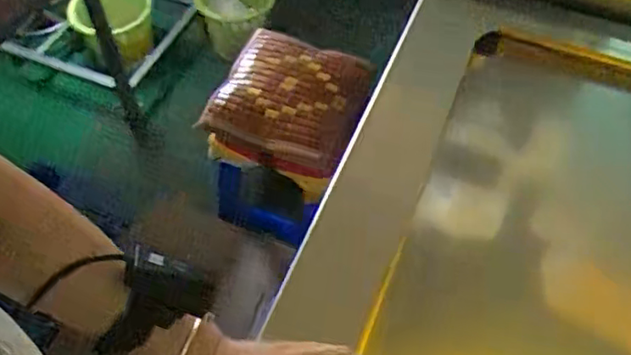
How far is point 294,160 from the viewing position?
132.5cm

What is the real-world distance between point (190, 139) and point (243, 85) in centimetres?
66.4

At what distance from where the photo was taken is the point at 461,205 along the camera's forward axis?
1.011 metres

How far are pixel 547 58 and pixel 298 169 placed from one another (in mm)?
630

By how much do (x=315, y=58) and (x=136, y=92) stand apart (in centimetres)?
77.5

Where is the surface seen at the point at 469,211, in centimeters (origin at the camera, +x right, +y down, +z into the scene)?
(25.4, 5.5, 101.0)

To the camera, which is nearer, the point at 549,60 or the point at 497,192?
the point at 549,60

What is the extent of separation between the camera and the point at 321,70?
4.340 feet

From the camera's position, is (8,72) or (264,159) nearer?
(264,159)

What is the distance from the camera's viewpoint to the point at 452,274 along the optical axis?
1.043m

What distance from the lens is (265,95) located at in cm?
133.7

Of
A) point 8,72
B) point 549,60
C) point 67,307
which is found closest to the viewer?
point 67,307

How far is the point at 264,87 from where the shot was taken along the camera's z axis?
1.339m

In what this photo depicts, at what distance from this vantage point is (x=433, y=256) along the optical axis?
1.058 m

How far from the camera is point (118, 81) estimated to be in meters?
1.849

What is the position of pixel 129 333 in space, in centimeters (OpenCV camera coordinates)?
(-14.5, 12.1, 47.6)

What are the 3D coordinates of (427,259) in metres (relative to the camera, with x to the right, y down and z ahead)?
(0.194, 0.141, 1.053)

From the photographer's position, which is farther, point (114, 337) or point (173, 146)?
point (173, 146)

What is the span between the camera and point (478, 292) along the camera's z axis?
1020mm

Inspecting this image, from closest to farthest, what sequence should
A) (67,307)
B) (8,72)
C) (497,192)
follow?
(67,307)
(497,192)
(8,72)

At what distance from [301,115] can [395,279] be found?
42.5 cm

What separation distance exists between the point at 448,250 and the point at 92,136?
1375mm

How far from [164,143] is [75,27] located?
1.421ft
